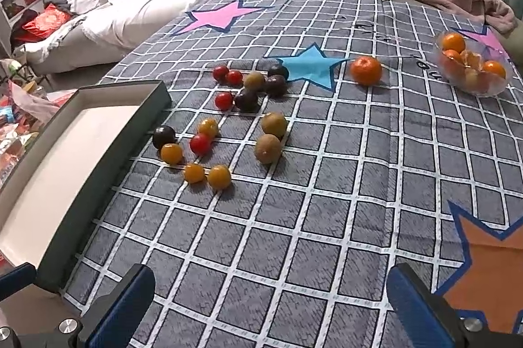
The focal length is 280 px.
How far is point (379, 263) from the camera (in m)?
0.191
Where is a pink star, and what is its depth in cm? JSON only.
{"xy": [220, 18], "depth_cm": 51.8}
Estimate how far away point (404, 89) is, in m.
0.296
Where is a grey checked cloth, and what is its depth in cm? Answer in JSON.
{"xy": [270, 317], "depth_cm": 18.1}
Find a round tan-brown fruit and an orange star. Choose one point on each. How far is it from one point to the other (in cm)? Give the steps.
Round tan-brown fruit: pixel (267, 150), depth ≈ 24.4 cm
Orange star: pixel (496, 285), depth ≈ 15.8 cm
Difference in the image plane ≈ 21.9 cm
Depth difference = 24.4 − 15.8 = 8.6 cm
Distance = √(difference in the image plane² + depth difference²) = √(21.9² + 8.6²) = 23.5 cm
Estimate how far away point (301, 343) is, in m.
0.167
